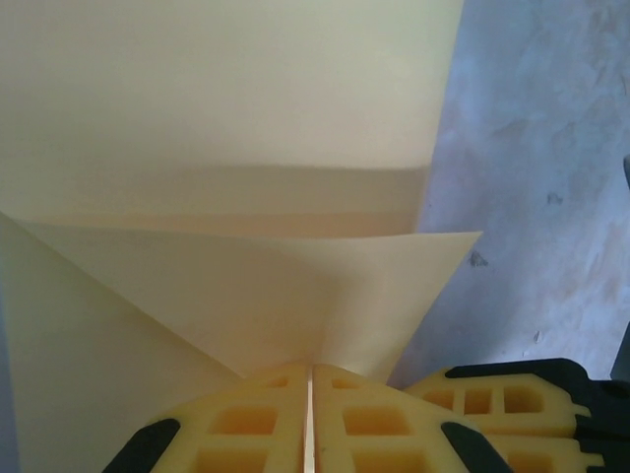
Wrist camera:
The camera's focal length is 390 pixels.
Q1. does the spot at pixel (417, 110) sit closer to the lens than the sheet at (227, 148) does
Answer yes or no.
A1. no

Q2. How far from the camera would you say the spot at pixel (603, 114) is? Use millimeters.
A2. approximately 169 mm

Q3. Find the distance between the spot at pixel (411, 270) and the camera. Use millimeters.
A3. approximately 116 mm

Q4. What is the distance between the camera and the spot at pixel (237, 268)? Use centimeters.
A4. approximately 8.6 cm

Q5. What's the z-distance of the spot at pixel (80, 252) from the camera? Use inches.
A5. approximately 2.7 in

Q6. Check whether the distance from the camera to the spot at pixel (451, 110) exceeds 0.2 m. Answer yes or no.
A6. no

